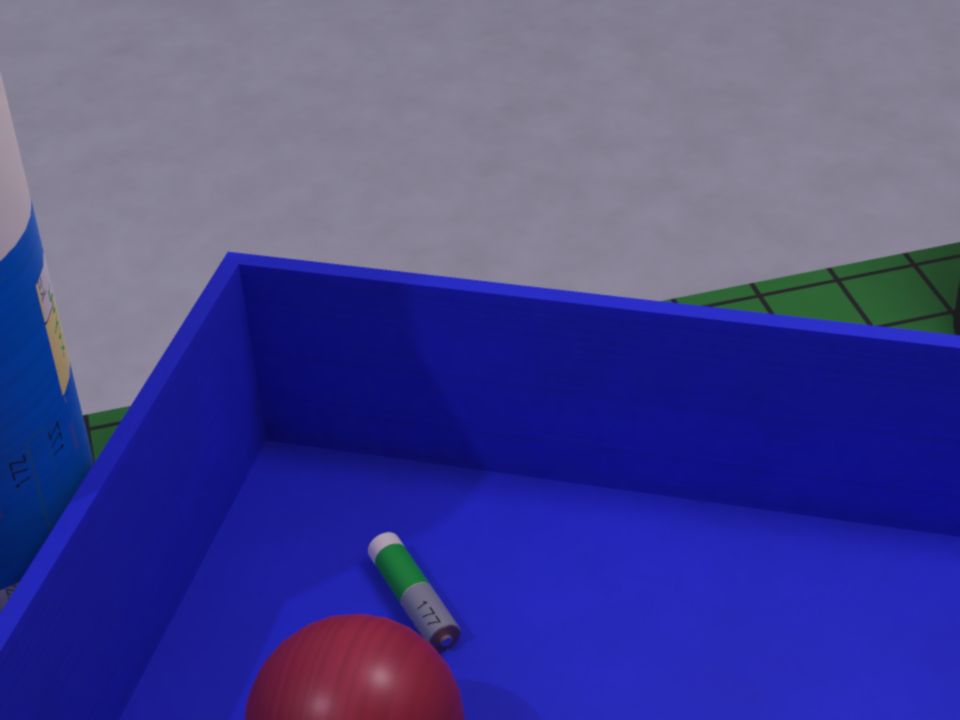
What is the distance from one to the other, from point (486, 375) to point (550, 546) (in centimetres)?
5.6

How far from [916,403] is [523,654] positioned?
0.444 feet

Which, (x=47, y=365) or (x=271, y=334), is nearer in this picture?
(x=47, y=365)

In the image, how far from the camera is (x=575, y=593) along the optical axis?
0.536 m

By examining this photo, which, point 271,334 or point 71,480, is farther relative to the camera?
point 271,334

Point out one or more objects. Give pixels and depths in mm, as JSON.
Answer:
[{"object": "battery", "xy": [414, 592], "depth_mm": 525}]

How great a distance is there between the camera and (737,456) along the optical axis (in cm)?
55.0

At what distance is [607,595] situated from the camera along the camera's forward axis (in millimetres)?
534

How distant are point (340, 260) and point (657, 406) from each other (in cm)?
132.0

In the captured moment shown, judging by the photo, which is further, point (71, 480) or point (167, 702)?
point (167, 702)

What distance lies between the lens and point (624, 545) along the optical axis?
0.551 metres

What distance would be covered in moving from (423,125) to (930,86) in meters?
0.586

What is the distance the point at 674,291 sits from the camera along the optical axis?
5.832 ft

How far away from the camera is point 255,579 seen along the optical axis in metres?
0.546

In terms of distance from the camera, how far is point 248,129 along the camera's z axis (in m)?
2.059

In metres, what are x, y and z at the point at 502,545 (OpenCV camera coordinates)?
(0.007, 0.057, 0.553)

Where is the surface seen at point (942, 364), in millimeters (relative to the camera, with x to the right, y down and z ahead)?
(131, 1, 509)

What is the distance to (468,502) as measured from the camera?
569 millimetres
